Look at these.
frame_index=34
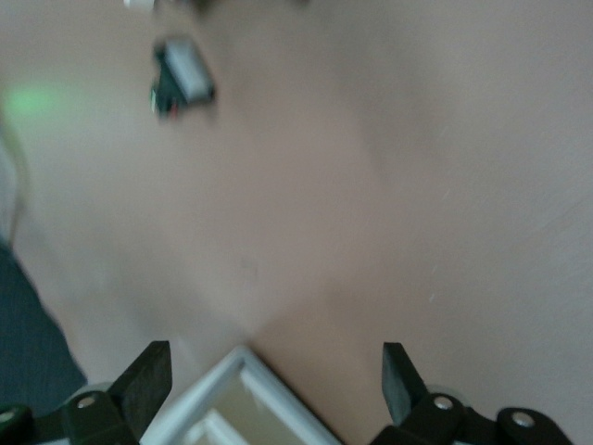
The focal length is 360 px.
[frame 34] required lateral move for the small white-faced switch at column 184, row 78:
left
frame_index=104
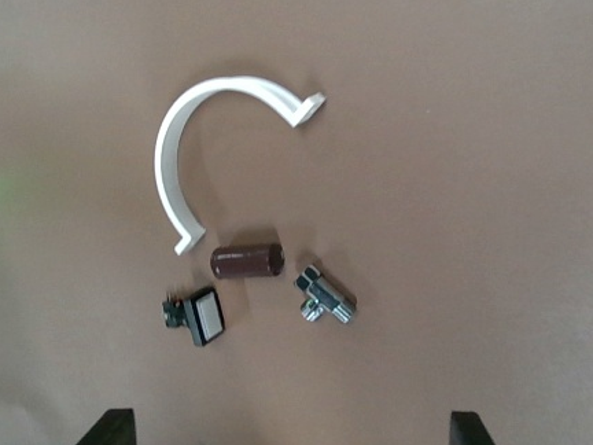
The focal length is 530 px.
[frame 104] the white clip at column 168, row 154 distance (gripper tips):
369 millimeters
